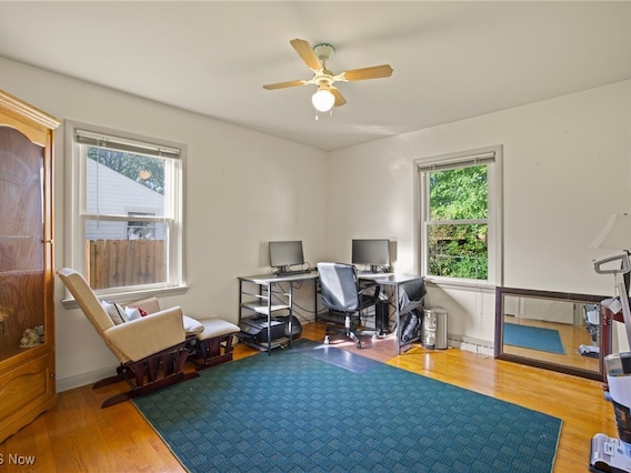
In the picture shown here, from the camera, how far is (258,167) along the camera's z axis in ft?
13.6

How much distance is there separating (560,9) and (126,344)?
140 inches

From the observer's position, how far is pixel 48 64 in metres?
2.55

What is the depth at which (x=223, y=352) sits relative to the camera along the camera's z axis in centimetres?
333

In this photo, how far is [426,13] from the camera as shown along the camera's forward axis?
188 centimetres

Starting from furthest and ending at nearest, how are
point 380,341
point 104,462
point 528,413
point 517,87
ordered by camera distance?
point 380,341 → point 517,87 → point 528,413 → point 104,462

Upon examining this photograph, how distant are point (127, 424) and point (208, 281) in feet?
5.28

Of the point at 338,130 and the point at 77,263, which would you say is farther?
the point at 338,130

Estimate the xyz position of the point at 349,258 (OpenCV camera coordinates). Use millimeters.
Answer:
(503, 317, 4745)

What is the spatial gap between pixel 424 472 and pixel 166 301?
8.81ft

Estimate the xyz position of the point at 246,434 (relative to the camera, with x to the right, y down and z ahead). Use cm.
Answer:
(-43, 125, 206)

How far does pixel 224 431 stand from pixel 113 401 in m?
0.99

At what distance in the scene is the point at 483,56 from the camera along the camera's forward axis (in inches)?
91.1

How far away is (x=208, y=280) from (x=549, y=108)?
12.7 feet

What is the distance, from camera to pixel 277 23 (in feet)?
6.61

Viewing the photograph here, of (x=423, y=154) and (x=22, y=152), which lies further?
(x=423, y=154)

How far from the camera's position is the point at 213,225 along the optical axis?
3688 millimetres

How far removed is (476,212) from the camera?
3.58 metres

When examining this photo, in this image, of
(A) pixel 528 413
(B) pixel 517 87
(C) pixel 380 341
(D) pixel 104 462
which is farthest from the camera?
(C) pixel 380 341

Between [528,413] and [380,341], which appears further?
[380,341]

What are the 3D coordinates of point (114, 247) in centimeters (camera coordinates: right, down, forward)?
(-183, 10, 305)

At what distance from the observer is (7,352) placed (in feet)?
7.23

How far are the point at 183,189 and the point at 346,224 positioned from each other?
2.28 metres
